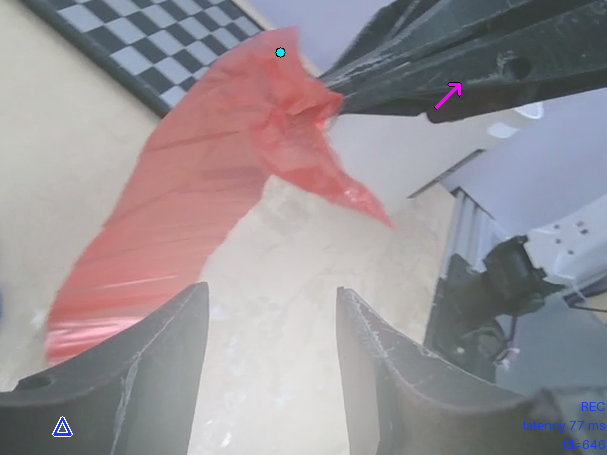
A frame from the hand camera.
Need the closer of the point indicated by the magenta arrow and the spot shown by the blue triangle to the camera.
The spot shown by the blue triangle.
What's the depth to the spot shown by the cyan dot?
Roughly 149mm.
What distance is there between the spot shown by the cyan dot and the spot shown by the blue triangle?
Roughly 128mm.
